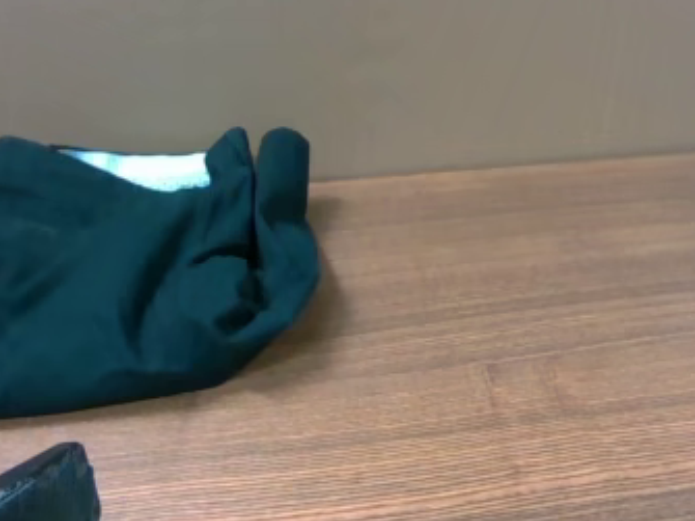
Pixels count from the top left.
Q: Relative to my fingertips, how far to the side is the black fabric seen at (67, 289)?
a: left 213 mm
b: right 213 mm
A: a: left 213 mm
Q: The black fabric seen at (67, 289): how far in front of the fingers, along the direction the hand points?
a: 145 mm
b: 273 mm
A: b: 273 mm
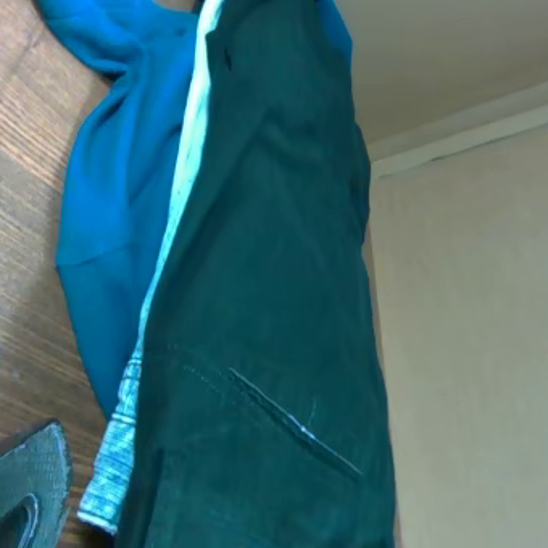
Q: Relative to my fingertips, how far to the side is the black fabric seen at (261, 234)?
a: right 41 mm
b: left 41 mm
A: b: left 41 mm
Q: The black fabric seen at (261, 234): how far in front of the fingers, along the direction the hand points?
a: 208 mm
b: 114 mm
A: a: 208 mm
